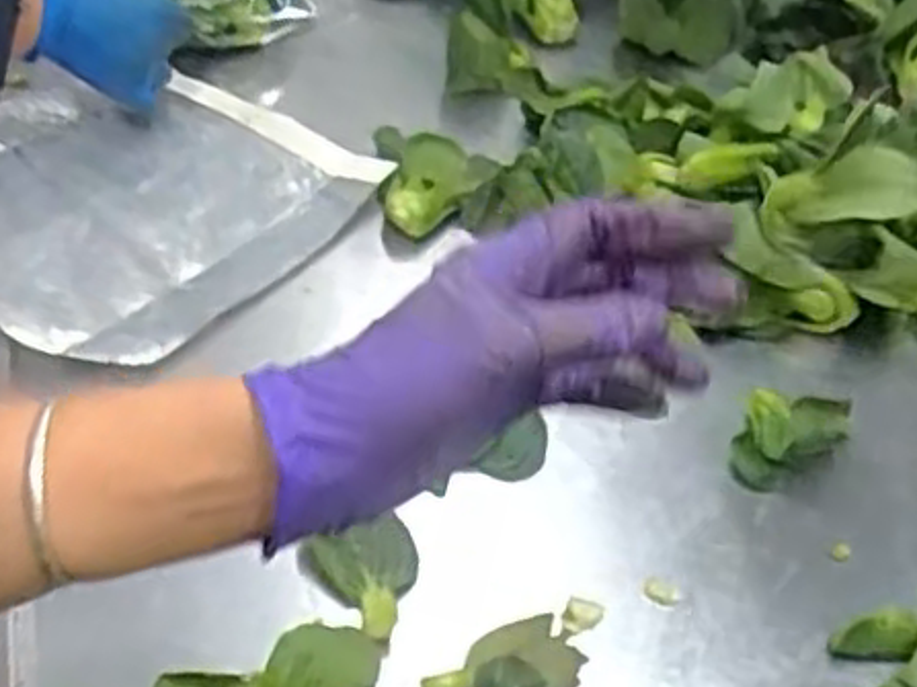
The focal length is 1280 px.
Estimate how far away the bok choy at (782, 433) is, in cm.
78.0
